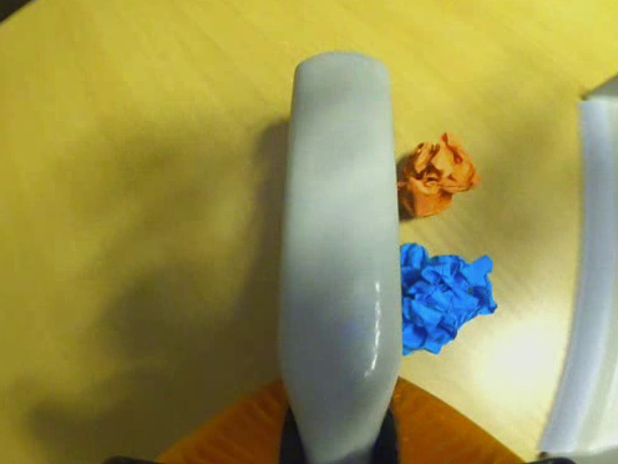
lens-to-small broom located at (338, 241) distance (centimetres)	12
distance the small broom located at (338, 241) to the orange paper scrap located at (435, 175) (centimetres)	6
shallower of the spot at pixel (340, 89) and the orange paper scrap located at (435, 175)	spot at pixel (340, 89)
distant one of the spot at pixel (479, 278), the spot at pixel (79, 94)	spot at pixel (79, 94)
